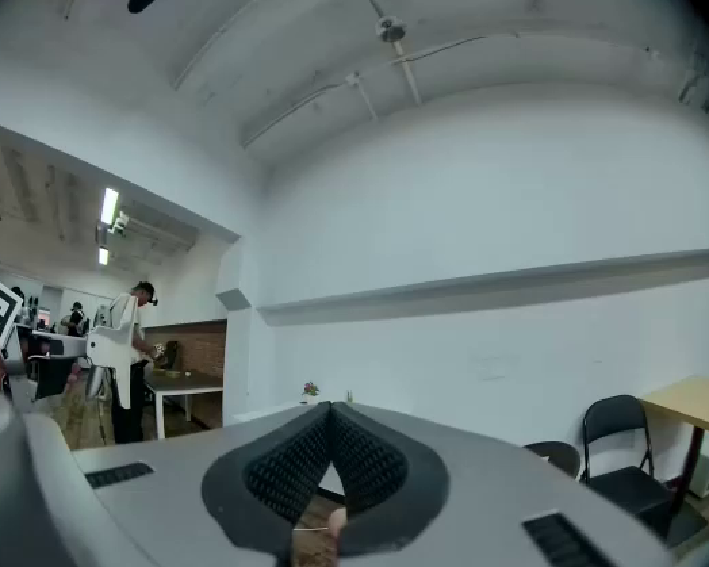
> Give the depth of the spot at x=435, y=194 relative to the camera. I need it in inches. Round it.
50 inches
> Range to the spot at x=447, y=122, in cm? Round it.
137 centimetres
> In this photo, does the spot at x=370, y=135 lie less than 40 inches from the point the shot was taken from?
no
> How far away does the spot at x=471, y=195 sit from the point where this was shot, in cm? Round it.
115 centimetres
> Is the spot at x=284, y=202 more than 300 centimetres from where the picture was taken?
no
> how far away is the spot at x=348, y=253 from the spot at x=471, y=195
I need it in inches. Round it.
34 inches
